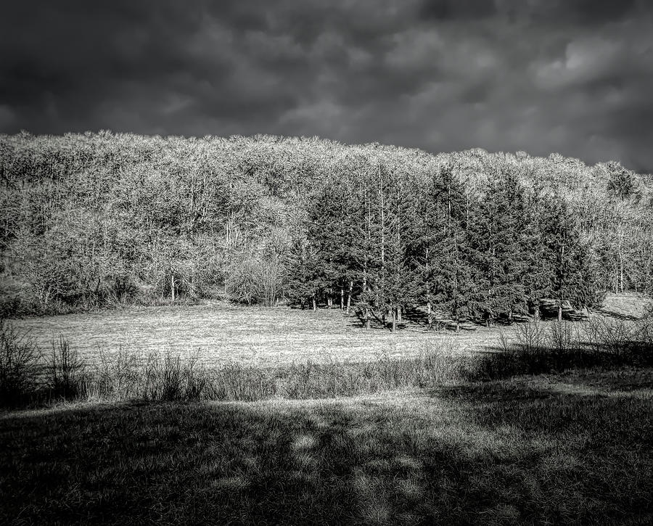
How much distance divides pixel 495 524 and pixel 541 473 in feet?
4.99

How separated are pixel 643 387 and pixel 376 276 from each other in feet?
80.8

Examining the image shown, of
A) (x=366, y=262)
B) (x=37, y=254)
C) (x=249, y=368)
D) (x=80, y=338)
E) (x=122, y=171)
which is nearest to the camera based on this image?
(x=249, y=368)

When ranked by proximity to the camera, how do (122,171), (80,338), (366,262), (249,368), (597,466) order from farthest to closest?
1. (122,171)
2. (366,262)
3. (80,338)
4. (249,368)
5. (597,466)

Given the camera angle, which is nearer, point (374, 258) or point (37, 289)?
point (374, 258)

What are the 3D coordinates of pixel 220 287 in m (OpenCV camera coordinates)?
(-14.12, 3.30, 59.78)

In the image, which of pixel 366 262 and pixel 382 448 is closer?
pixel 382 448

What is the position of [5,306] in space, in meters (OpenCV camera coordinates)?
(-29.33, 3.98, 40.84)

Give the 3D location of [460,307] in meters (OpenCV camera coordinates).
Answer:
(11.08, 3.72, 37.00)

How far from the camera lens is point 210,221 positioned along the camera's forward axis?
2896 inches

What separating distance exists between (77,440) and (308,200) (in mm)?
62248

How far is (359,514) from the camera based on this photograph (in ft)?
16.0

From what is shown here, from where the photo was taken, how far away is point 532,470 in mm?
5863

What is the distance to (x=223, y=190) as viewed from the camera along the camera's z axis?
3063 inches

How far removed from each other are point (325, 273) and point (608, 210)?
181ft

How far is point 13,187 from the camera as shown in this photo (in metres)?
73.5

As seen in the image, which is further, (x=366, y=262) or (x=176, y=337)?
(x=366, y=262)

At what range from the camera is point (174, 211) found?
6975cm

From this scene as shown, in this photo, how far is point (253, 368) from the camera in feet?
61.2

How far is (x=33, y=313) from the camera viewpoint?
142ft

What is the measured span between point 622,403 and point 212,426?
824cm

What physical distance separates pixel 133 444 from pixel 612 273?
243 feet

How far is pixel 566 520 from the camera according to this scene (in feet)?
15.4
